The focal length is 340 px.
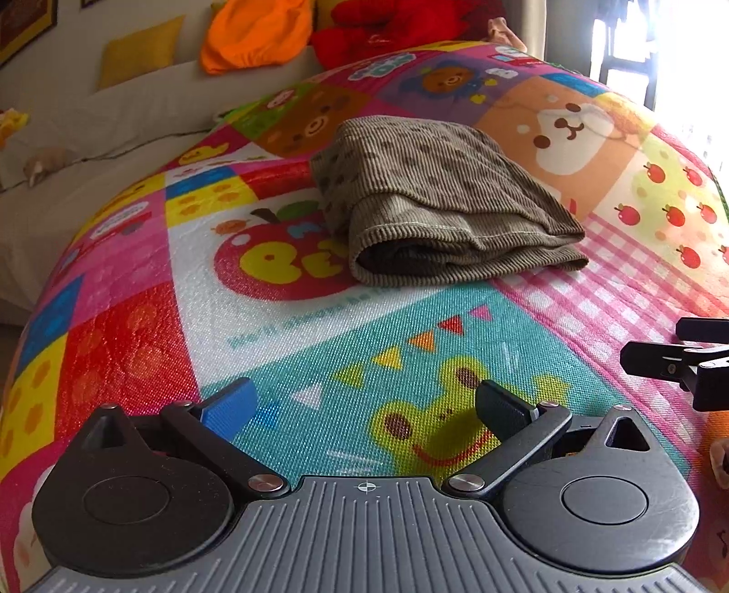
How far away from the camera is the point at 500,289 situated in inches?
8.54

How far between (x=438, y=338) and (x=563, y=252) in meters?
0.142

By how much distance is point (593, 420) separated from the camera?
0.082 meters

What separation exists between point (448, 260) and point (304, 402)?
0.128 m

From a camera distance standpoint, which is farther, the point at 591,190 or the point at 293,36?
the point at 293,36

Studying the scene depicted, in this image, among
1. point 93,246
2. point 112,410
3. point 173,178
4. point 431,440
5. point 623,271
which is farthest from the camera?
point 173,178

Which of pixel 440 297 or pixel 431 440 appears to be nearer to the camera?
pixel 431 440

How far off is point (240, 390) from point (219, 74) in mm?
1114

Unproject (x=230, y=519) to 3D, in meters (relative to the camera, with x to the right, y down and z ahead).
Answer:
(-0.025, 0.040, 0.049)

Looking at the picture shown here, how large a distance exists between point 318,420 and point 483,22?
0.994 m

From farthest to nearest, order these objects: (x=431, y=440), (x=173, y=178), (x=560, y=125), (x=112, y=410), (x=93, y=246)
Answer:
(x=173, y=178) → (x=560, y=125) → (x=93, y=246) → (x=431, y=440) → (x=112, y=410)

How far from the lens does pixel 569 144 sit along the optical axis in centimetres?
32.9

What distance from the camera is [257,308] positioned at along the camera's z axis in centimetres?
19.3

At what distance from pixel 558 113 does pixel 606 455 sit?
0.447m

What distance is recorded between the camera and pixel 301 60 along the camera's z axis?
83.2cm

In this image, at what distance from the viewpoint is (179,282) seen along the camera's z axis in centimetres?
20.7

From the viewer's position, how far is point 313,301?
0.200 meters

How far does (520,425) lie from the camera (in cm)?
9.5

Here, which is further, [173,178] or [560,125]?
[173,178]

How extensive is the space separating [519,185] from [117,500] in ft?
1.136

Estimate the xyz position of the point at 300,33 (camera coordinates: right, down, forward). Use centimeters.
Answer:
(-19.9, -82.8, 80.3)

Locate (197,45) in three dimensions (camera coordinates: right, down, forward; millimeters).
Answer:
(-633, -967, 900)

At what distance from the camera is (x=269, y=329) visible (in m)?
0.181
